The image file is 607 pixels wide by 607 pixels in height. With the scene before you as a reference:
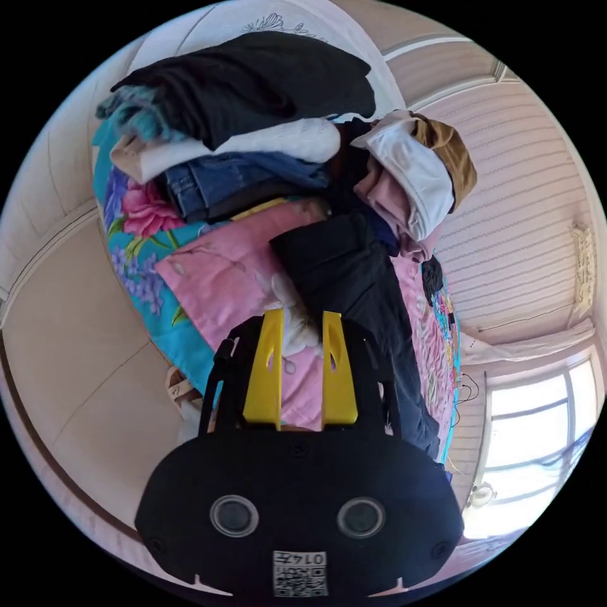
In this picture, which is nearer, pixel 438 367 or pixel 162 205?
pixel 162 205

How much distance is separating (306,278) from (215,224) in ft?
0.50

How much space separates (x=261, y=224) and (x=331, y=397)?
25.9 cm

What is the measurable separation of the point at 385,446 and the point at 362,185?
36.1 centimetres

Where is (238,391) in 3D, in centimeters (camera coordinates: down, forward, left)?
(3.5, 6.9, 2.8)

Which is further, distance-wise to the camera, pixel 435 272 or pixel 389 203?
pixel 435 272

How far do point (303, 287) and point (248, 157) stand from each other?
198 mm

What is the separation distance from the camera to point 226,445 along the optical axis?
1.77 inches

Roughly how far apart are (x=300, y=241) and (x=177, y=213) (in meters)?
0.18

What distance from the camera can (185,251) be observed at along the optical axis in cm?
18.5

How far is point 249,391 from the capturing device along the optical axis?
0.07m

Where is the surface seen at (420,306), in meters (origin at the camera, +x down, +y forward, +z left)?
(-0.013, 0.694, -0.508)

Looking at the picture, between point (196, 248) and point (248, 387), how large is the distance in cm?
19.9

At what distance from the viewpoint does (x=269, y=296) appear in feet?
0.79

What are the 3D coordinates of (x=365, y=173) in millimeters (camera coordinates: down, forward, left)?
(-267, 279, -119)

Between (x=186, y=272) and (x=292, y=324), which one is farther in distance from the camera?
(x=292, y=324)

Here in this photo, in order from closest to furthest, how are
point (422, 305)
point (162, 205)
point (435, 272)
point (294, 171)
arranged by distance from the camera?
point (162, 205) → point (294, 171) → point (422, 305) → point (435, 272)

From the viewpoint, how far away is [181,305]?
0.19 metres

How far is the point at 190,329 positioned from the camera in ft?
0.68

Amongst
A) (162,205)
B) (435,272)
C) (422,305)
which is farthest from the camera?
(435,272)

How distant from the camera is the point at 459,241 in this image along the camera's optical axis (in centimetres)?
146.8

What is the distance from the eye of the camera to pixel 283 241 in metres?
0.23

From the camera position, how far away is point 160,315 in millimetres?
199
